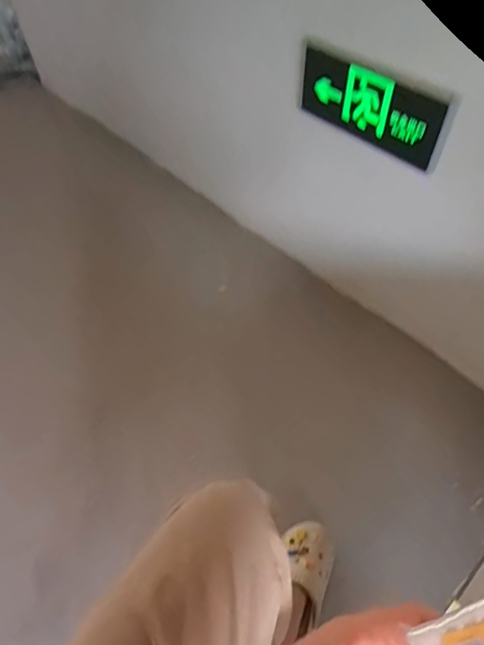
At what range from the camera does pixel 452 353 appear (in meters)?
1.139

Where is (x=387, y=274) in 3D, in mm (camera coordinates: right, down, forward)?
(371, -123, 1168)

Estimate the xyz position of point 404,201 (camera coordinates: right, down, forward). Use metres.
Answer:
(0.384, -0.285, 1.082)

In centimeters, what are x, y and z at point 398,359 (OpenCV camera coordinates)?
(40.9, 9.6, 119.7)

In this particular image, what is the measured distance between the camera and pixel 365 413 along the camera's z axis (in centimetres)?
121.3

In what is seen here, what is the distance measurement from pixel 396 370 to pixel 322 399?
0.695 feet

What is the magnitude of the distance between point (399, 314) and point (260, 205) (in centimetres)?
46.4

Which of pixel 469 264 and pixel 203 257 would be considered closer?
pixel 469 264

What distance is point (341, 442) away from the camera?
47.74 inches

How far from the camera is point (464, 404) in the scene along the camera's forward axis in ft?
3.629

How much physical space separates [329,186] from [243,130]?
0.824 feet

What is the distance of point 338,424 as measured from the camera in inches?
48.89

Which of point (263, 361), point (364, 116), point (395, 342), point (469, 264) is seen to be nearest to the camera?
point (364, 116)

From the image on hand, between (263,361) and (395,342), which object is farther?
(263,361)

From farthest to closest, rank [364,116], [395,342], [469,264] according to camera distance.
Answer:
[395,342], [469,264], [364,116]

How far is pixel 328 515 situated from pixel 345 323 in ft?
1.612

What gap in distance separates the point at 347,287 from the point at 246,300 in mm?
308

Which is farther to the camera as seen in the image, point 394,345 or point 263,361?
point 263,361

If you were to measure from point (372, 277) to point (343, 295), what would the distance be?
0.087 m

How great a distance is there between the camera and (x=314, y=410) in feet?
4.189

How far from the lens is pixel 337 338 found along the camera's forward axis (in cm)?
125.1

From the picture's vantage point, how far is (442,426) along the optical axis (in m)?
1.124
